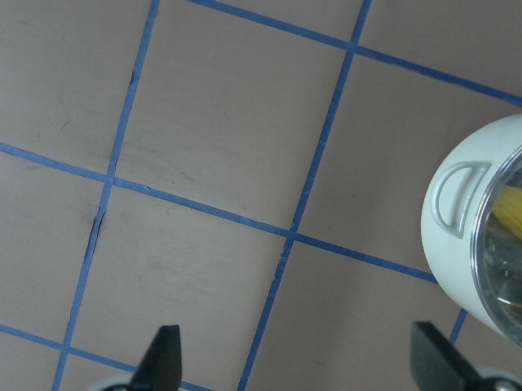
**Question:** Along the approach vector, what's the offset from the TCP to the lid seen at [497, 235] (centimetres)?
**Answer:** About 26.4 cm.

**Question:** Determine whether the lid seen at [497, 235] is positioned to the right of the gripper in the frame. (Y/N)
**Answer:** Y.

